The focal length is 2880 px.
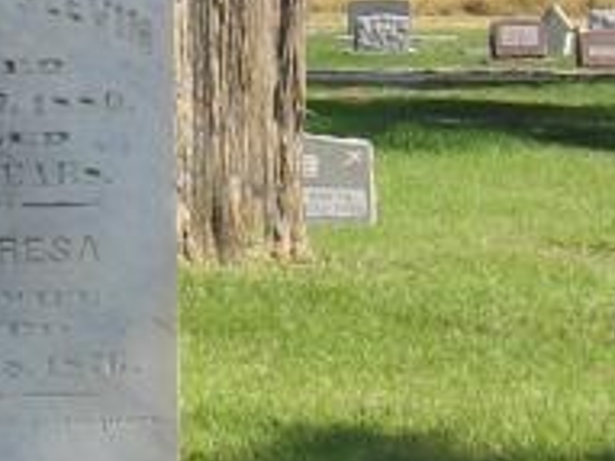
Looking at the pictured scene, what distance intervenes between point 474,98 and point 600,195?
1314 cm

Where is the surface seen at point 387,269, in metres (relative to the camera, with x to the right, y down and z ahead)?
(0.38, 0.18, 13.63)

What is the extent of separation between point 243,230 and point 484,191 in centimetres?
693

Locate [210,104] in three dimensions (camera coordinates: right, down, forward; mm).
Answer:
(-434, -566, 12981)

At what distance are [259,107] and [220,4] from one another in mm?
502

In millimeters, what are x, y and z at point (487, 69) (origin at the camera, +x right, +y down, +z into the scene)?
(2668, -2391, 42994)

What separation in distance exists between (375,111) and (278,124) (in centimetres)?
1653

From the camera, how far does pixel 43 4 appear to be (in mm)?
5269

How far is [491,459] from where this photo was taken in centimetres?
848

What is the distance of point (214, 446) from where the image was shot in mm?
8598

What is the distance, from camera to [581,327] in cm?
1208

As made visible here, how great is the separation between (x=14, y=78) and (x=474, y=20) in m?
60.3

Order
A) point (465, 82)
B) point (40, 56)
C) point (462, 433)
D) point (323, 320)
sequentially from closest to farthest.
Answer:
point (40, 56) → point (462, 433) → point (323, 320) → point (465, 82)

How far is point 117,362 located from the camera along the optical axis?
5.37 metres

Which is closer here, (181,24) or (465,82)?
(181,24)

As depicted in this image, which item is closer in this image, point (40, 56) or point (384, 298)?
point (40, 56)

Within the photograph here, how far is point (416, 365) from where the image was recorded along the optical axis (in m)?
10.5

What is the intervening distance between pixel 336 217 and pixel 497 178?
5.04 m

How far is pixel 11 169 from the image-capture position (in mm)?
5296

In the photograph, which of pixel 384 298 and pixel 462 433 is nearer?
pixel 462 433

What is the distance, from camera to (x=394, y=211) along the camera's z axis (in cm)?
1790

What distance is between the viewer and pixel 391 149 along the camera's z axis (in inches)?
940

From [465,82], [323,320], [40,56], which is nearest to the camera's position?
[40,56]
